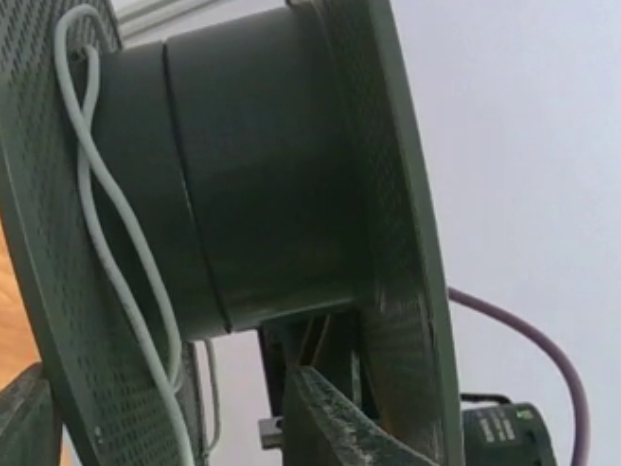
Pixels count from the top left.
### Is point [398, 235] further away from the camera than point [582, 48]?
No.

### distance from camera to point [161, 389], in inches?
6.8 inches.

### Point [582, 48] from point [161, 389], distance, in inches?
34.2 inches.

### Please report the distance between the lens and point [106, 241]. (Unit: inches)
6.5 inches.

